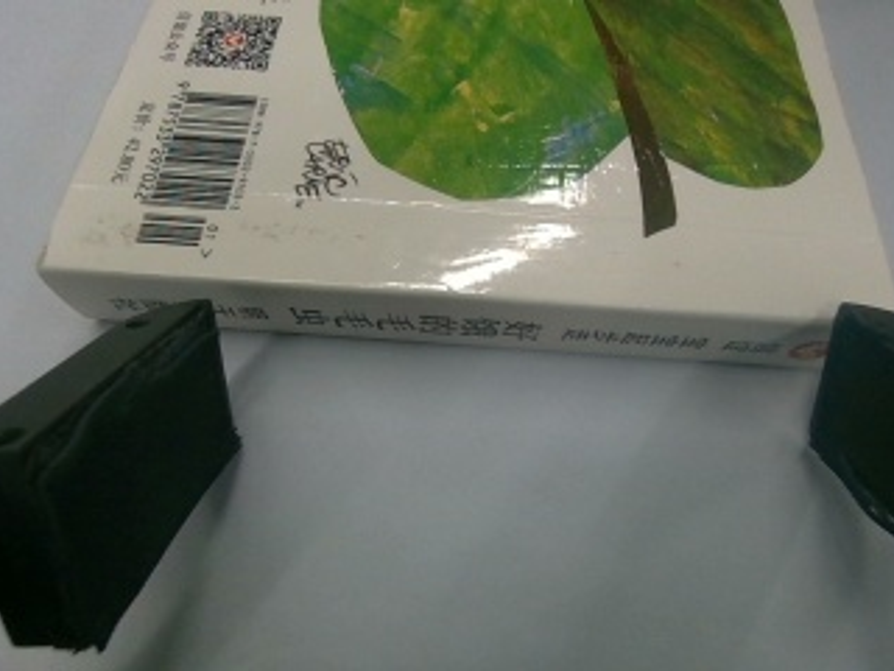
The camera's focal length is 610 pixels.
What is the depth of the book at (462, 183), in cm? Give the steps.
True span ~ 12.9 cm
Opposite edges: (74, 183), (864, 183)
Apparent span = 864 - 74 = 790 px
Distance = focal length * true span / apparent span = 610 * 12.9 / 790 = 10.0 cm
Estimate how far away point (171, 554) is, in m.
0.09
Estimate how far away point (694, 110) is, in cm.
10.0
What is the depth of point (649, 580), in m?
0.09
